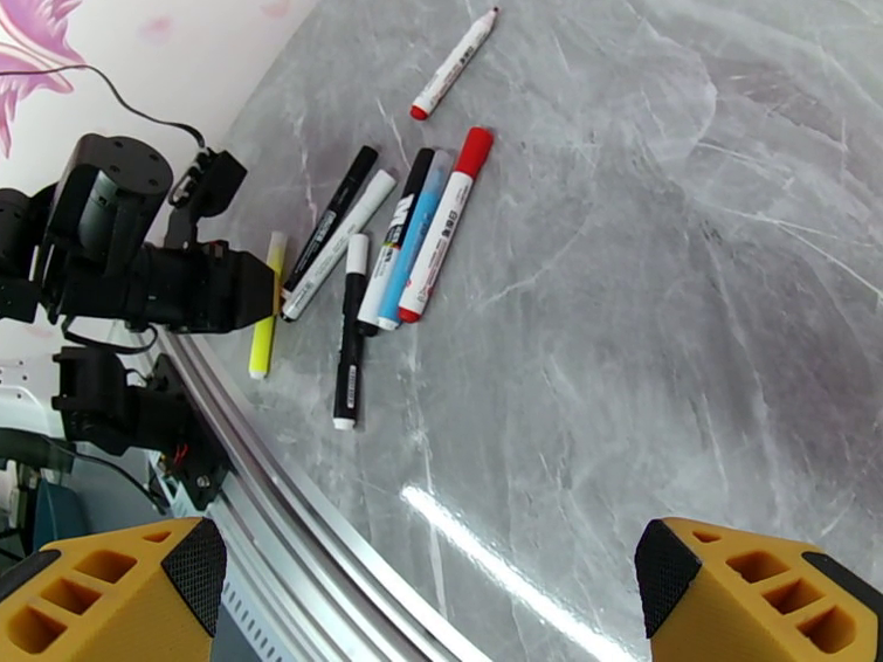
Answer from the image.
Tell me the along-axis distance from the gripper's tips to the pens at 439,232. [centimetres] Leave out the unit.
25.6
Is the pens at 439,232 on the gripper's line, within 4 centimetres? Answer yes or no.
yes
